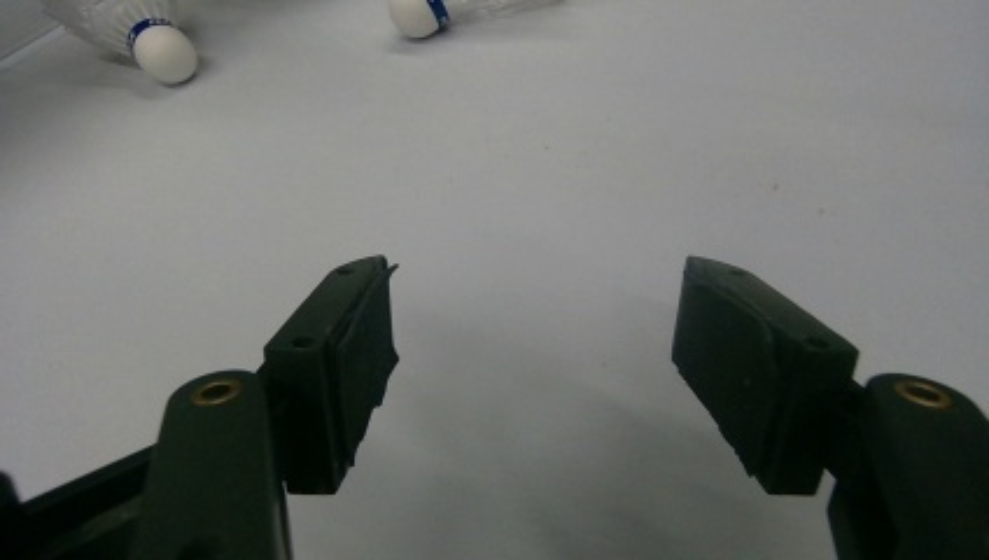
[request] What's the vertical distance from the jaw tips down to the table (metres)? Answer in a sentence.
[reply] To bring its tips level with the table, the hand must descend 0.023 meters.
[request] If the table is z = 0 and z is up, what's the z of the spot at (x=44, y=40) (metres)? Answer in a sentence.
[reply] Measured up from the table, the spot at (x=44, y=40) is at 0.000 meters.
